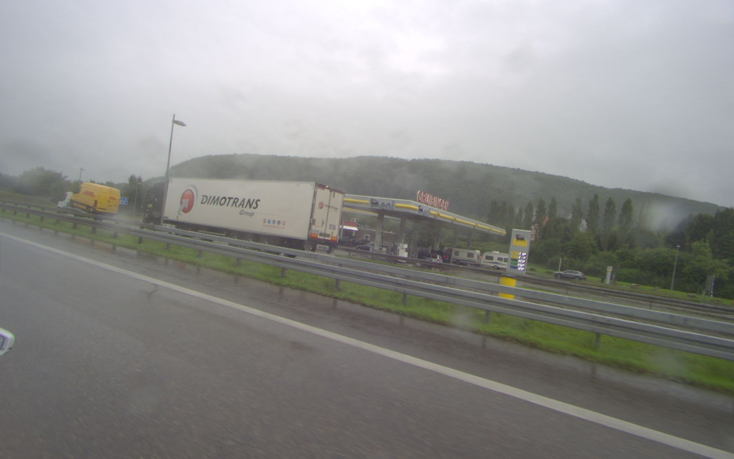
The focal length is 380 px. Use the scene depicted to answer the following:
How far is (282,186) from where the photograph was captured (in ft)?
67.8

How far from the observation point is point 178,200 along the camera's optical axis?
25807 millimetres

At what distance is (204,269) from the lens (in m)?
11.6

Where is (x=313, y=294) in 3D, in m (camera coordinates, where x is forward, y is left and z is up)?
(9.57, 1.40, -1.34)

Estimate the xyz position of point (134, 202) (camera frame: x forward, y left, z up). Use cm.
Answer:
(7531, 4670, 717)

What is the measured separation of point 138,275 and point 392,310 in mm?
5844

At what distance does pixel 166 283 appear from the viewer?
815cm

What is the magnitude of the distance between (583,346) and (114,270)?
10267mm

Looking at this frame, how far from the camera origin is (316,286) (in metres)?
10.1

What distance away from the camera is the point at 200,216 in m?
24.4

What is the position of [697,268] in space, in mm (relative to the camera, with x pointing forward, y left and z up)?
(73325, -63822, -5368)

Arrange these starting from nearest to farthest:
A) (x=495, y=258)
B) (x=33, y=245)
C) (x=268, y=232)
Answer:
(x=33, y=245), (x=268, y=232), (x=495, y=258)

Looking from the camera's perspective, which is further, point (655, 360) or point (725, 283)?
point (725, 283)

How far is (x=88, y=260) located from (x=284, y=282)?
16.8 feet

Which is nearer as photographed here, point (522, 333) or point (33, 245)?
point (522, 333)

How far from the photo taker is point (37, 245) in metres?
11.6

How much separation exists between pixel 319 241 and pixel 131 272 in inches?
450

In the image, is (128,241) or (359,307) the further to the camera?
(128,241)

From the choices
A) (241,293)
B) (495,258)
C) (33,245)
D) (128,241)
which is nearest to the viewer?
(241,293)

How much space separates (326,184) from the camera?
1993 centimetres

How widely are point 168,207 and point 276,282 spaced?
20.1m

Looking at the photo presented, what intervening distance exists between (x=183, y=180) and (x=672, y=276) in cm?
9014

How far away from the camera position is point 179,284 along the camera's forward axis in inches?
321
